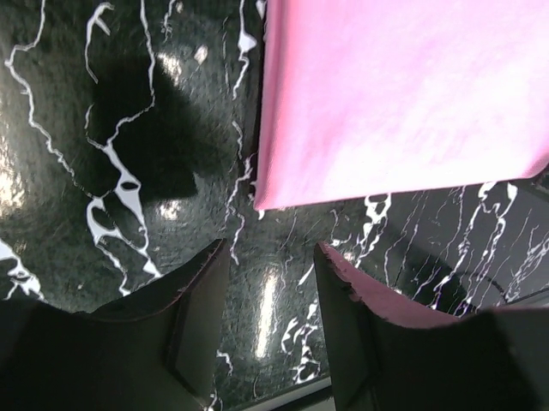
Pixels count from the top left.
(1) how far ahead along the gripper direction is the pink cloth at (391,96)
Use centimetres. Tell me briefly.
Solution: 7.6cm more.
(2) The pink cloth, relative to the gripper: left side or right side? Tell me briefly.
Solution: Confirmed: right.
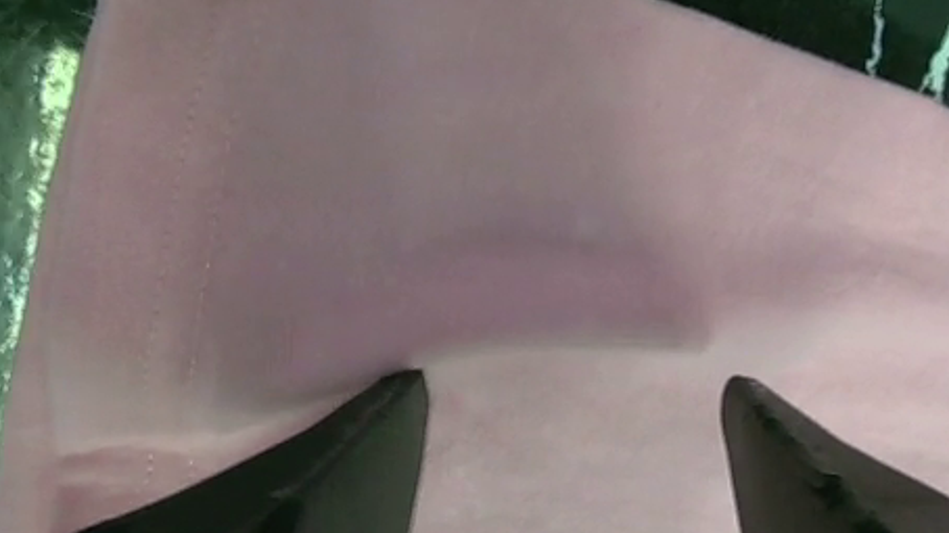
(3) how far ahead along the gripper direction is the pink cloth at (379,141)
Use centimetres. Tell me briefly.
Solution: 2.0cm more.
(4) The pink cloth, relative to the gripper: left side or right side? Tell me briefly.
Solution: Confirmed: left.
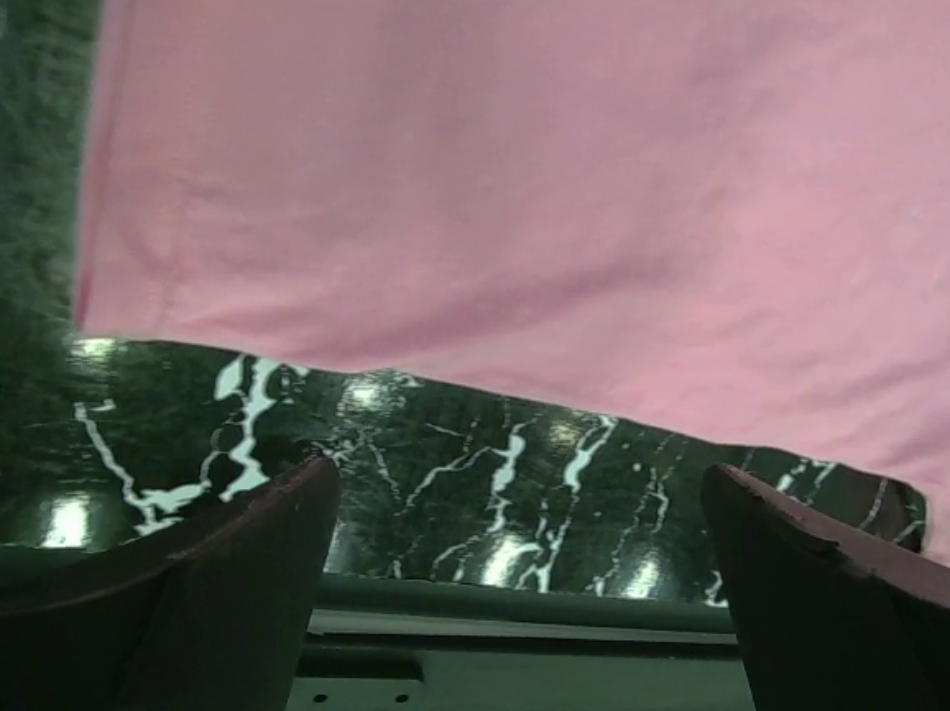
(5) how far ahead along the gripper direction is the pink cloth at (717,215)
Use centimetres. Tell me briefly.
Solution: 12.6cm more.
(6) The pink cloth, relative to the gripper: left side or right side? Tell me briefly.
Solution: Confirmed: right.
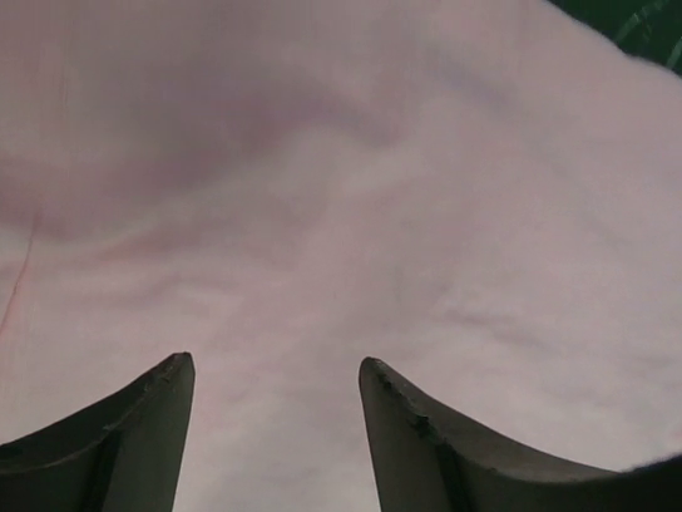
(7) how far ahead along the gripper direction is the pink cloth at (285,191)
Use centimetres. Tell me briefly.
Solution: 6.5cm more.
